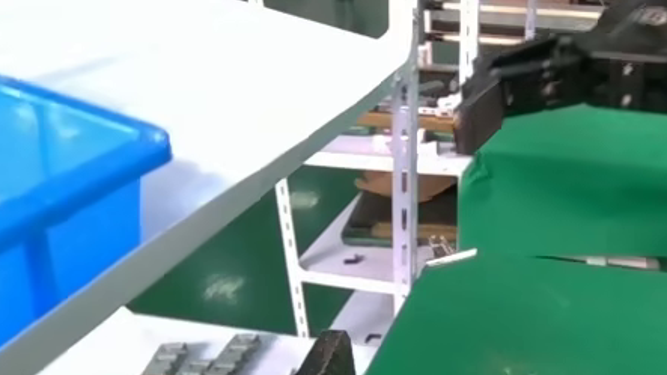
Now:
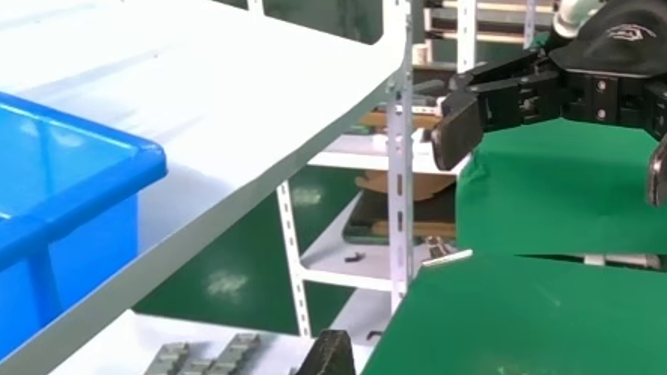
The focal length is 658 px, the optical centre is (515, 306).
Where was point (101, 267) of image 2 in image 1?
[102, 256]
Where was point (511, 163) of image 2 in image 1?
[514, 163]
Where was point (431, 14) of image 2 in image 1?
[431, 16]
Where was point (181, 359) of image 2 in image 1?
[179, 359]
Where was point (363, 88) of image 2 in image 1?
[368, 83]
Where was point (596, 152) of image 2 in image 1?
[600, 153]
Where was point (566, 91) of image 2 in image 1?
[590, 75]
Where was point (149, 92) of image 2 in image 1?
[151, 82]
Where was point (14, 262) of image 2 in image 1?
[13, 245]
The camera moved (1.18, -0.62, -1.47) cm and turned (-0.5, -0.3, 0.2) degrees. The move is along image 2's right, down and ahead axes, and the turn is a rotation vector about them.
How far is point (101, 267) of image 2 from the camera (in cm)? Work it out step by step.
In image 1: (102, 256)
Lens distortion: small
Corrected for the turn = (102, 256) rotated by (0.5, 0.3, -0.2) degrees = (106, 252)
Shift in y = 252 - 267 = -15 px
Pixels from centre = 252 - 306 = -54 px
Depth = (focal length * move down - pixels from centre * move ahead) / shift = (658 * (-0.62) - (-54) * (-1.47)) / (-15) = (-407.96 - 79.38) / (-15) = -487.34 / (-15) = 32.5 cm
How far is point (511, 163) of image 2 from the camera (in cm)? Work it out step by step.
In image 1: (514, 163)
Lens distortion: small
Corrected for the turn = (514, 163) rotated by (0.5, 0.3, -0.2) degrees = (517, 157)
Shift in x = 517 - 511 = 6 px, too small to triangulate
Depth ≈ 129.3 cm
